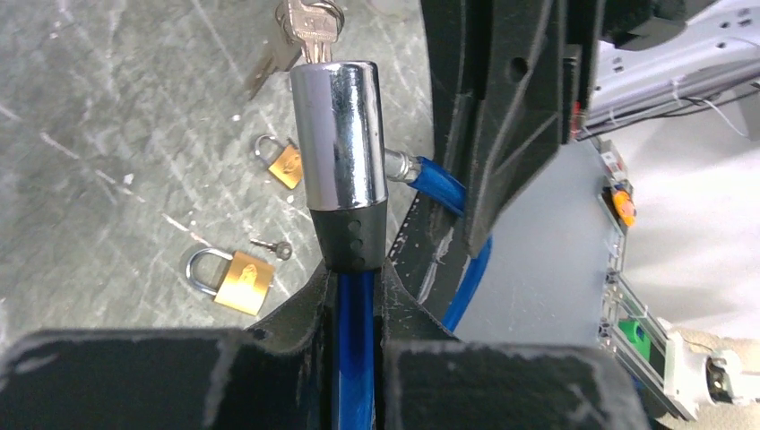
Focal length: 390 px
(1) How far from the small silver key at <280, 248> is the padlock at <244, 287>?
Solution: Approximately 5.6 cm
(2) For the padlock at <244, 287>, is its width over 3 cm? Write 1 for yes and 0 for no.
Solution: 1
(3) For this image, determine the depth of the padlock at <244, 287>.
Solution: Approximately 34.2 cm
